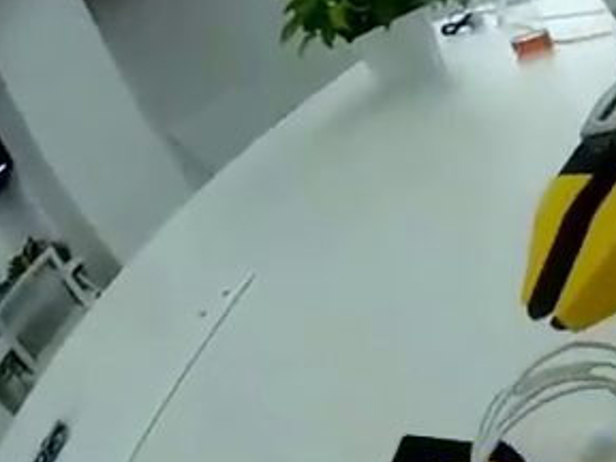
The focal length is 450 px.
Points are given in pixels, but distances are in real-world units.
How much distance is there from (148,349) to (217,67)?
9.304 feet

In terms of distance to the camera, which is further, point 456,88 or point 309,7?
point 309,7

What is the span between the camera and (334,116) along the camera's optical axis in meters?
0.77

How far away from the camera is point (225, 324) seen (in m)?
0.34

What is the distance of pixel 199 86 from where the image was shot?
3116mm

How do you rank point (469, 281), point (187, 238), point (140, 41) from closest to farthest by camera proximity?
point (469, 281), point (187, 238), point (140, 41)

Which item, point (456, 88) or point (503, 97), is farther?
point (456, 88)

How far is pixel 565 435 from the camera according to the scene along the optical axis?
4.75 inches

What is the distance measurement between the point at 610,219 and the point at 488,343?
9.9 centimetres

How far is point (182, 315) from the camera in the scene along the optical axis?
0.41m

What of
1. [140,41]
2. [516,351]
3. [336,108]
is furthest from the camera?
[140,41]

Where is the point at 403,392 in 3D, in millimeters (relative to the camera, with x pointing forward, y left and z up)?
(182, -38, -69)

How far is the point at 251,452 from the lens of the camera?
0.21m

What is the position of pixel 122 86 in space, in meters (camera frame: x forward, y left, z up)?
(2.636, 1.251, 0.899)

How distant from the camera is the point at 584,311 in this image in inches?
3.69

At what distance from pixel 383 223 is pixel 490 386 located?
178mm

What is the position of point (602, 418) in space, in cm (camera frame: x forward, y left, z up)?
(11.6, -9.4, -6.3)

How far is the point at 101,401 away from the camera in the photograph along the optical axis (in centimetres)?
38.7

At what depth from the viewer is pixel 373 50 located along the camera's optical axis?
0.79 meters

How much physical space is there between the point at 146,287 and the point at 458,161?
1.428 ft

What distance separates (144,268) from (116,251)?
2169 millimetres

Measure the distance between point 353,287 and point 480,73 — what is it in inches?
15.47

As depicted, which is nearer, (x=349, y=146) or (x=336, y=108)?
(x=349, y=146)
